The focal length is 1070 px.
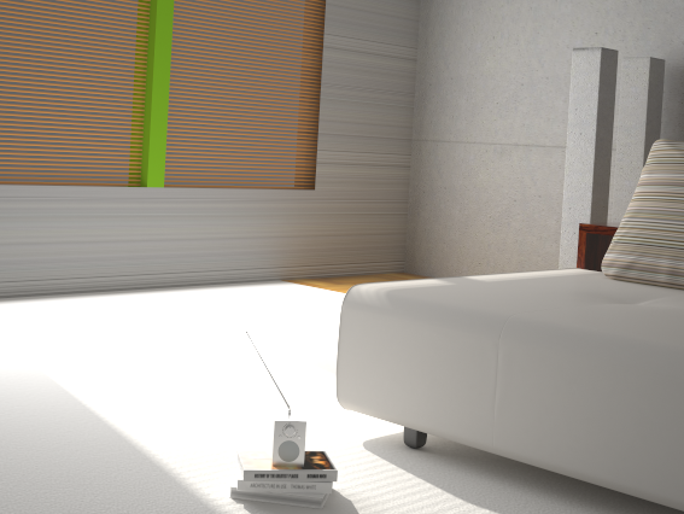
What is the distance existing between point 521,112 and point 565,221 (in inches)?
61.8

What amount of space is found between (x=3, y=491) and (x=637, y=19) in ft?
18.7

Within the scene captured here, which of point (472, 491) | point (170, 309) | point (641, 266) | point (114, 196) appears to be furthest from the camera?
point (114, 196)

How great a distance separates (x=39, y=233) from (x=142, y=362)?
1.95 metres

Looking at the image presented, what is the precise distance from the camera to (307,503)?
119 inches

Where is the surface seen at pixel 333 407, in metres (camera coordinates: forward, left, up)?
(4.16, 0.03, -0.57)

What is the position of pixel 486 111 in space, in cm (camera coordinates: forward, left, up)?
(817, -111, 112)

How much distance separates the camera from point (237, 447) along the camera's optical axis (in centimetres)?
355

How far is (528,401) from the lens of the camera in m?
3.23

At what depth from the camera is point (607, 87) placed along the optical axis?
21.3ft

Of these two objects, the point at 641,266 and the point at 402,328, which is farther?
the point at 641,266

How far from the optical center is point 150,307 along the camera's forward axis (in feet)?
20.5

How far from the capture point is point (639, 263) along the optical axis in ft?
14.2

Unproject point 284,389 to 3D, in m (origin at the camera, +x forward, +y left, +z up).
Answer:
(4.41, 0.24, -0.54)

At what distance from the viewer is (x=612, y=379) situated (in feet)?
9.96

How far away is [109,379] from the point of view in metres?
4.37

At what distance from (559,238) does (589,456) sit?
481cm

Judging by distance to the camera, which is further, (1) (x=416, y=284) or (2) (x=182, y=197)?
(2) (x=182, y=197)

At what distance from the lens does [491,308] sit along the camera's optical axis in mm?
3427

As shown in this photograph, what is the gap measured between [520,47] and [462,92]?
0.61 meters

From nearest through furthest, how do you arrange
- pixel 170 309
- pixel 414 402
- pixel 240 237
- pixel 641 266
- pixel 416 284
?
1. pixel 414 402
2. pixel 416 284
3. pixel 641 266
4. pixel 170 309
5. pixel 240 237

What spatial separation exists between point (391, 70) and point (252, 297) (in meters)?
2.51

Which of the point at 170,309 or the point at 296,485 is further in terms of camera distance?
the point at 170,309
